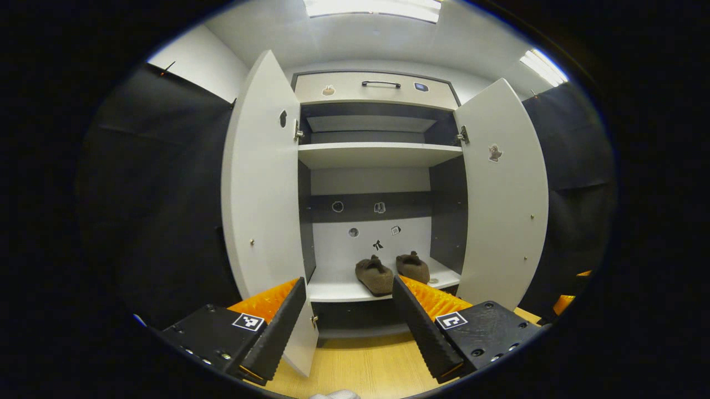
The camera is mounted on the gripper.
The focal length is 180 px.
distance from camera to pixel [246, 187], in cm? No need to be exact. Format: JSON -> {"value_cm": 17}
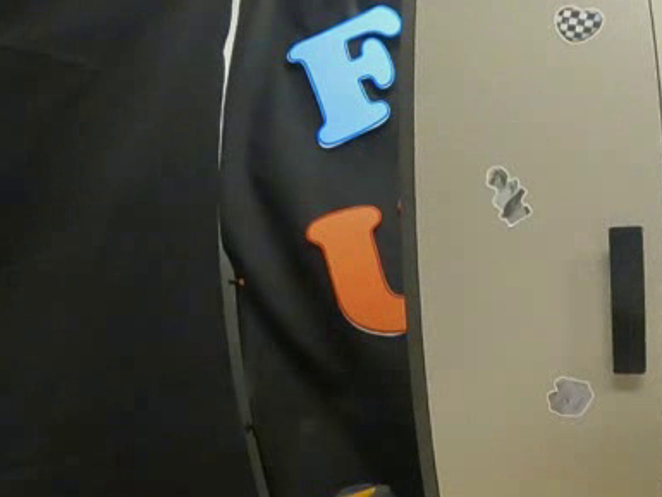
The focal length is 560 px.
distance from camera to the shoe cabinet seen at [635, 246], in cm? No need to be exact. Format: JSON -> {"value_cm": 38}
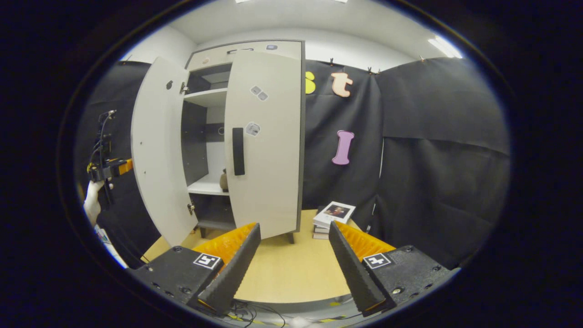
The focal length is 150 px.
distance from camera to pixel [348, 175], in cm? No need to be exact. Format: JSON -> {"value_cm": 112}
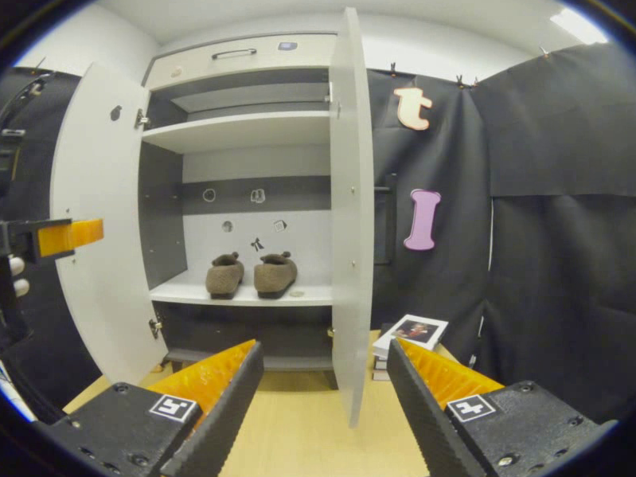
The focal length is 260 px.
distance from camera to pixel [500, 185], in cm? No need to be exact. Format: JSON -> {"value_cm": 96}
